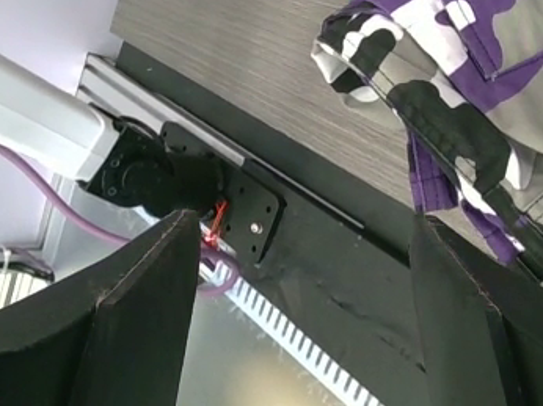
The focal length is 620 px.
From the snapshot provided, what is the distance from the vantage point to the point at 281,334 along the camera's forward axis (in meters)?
0.55

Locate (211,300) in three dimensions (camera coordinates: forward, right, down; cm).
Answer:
(62.2, -5.9, 9.5)

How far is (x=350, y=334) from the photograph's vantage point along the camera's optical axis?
495 millimetres

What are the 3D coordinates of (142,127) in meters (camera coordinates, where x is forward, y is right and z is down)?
(0.669, -0.139, -0.082)

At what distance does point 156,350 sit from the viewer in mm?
116

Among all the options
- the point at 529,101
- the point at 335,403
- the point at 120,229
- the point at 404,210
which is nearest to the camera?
the point at 529,101

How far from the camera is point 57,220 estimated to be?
859 millimetres

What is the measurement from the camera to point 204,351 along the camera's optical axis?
626mm

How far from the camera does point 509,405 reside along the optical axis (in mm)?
78

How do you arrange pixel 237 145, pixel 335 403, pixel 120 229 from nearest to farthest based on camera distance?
pixel 335 403, pixel 237 145, pixel 120 229

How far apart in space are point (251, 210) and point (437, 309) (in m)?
0.45

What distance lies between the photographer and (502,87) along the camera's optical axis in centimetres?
29.6

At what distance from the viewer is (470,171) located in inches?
11.41

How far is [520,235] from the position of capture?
11.08 inches

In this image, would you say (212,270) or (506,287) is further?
(212,270)

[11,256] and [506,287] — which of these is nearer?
[506,287]

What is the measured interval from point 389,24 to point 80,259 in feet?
2.01

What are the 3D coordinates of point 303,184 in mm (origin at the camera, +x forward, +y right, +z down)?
(554, 30, -18)

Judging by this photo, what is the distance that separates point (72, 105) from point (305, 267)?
229 mm

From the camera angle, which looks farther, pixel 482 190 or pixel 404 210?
pixel 404 210

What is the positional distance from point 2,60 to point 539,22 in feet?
1.15

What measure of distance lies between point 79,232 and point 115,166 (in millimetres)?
340

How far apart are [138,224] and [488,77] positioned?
497mm
